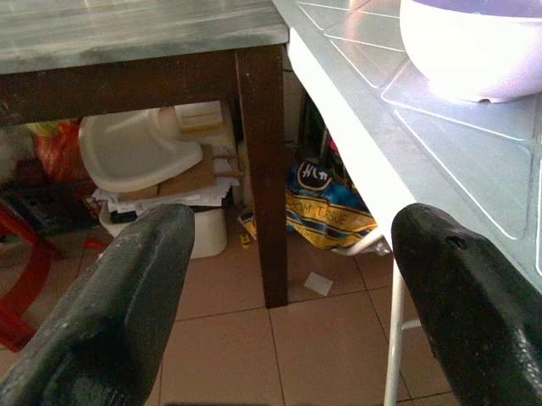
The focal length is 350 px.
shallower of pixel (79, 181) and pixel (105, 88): pixel (105, 88)
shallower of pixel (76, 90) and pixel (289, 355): pixel (76, 90)
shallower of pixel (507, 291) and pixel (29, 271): pixel (507, 291)
